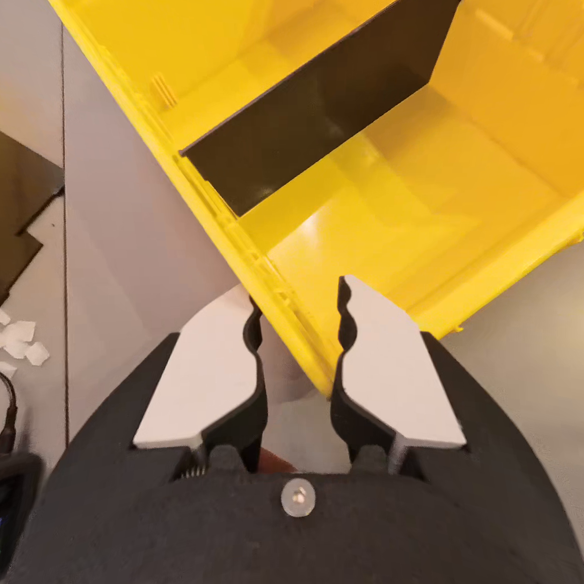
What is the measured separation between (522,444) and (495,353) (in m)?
0.140

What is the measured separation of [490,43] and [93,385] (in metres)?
0.345

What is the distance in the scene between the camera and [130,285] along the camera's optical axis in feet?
0.736

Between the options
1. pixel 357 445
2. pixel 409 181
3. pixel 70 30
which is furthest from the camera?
pixel 409 181

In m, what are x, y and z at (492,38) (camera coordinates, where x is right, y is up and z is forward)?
(0.120, 0.151, 0.171)

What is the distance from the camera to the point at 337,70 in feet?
0.529

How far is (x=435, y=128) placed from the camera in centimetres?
21.3

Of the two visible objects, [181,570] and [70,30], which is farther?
[70,30]

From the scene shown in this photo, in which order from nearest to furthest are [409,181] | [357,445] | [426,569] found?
[426,569], [357,445], [409,181]

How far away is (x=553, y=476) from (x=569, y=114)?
207 millimetres

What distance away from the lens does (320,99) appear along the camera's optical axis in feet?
0.561

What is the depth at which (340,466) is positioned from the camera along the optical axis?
0.560 ft

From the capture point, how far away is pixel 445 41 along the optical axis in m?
0.193

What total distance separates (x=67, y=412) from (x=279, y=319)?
21.6 centimetres

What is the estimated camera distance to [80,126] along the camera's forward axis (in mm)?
272

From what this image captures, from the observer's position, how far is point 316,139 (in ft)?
0.651

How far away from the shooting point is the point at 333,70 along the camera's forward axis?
6.30 inches

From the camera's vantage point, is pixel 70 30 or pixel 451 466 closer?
pixel 451 466

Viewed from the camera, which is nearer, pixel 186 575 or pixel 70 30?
pixel 186 575

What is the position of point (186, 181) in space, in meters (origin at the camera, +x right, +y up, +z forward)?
(-0.042, 0.043, 0.116)

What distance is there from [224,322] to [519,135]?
0.753 feet

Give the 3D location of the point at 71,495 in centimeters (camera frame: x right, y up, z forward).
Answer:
(-4.1, -3.8, 5.3)

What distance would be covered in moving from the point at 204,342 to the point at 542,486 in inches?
3.41
